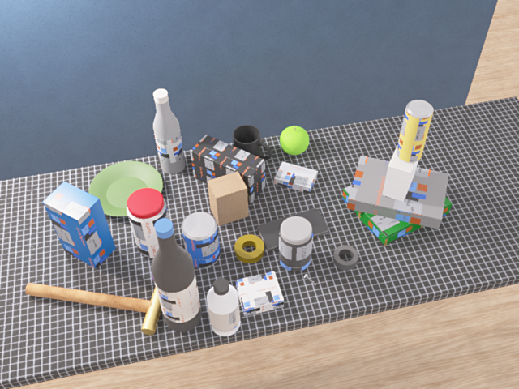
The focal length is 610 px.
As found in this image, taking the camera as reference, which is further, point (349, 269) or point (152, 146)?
point (152, 146)

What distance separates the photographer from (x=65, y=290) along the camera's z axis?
4.131 feet

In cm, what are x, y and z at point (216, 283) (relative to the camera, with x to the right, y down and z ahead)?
(-7.9, 16.4, 112.8)

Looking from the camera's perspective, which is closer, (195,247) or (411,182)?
(195,247)

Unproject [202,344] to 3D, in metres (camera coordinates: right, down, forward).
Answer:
(-0.114, 0.297, 1.211)

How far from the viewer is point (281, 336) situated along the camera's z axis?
2.142 metres

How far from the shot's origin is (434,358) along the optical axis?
6.823 ft

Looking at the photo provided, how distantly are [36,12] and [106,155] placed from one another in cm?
49.8

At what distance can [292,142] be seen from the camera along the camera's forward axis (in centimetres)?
148.9

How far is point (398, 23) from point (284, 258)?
799mm

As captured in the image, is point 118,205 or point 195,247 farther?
point 118,205

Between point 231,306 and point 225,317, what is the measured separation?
30 mm

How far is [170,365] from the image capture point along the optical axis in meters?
2.079

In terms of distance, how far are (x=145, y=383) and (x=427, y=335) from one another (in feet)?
3.231

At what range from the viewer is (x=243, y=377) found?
2.047 metres

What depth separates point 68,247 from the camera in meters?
1.324

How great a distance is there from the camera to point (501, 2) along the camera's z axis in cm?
348.3
